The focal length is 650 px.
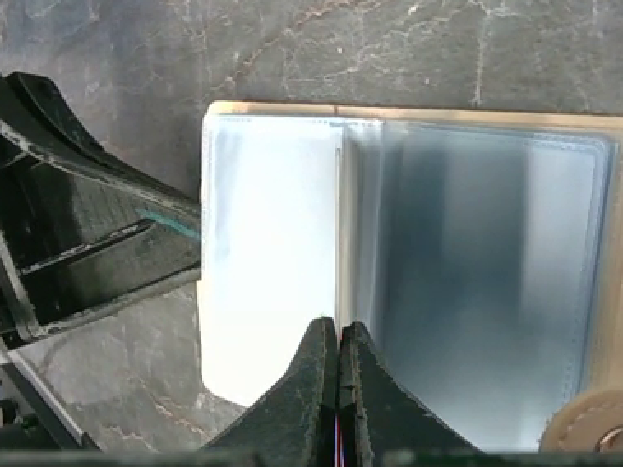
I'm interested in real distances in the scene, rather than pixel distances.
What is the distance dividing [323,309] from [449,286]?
1.71 inches

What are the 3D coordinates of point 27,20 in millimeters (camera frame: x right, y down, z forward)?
(-173, -130, 407)

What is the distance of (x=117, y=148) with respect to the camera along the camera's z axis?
321 mm

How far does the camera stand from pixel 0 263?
0.739 ft

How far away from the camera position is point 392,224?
0.180 meters

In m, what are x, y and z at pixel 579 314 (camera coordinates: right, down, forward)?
(0.059, 0.018, 0.137)

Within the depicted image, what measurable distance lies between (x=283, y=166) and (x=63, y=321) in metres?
0.099

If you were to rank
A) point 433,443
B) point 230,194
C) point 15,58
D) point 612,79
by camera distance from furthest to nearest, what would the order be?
point 15,58 > point 230,194 > point 612,79 > point 433,443

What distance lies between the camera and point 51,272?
0.767 ft

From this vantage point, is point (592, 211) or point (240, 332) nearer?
point (592, 211)

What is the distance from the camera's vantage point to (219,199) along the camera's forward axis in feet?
0.699

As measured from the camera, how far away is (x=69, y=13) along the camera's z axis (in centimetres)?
35.2

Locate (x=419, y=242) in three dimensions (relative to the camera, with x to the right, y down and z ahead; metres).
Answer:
(0.029, 0.002, 0.172)

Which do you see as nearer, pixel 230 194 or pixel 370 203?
pixel 370 203

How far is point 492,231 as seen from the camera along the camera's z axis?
0.153 meters

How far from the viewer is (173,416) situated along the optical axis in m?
0.303

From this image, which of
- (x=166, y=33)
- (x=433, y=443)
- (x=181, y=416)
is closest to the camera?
(x=433, y=443)

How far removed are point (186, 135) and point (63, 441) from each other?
0.822 ft

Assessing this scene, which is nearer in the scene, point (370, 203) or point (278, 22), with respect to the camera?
point (370, 203)

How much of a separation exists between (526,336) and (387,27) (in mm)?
91

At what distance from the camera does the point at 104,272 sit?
0.763 ft

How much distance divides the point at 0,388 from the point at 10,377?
0.031 meters

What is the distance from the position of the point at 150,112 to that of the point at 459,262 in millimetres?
179
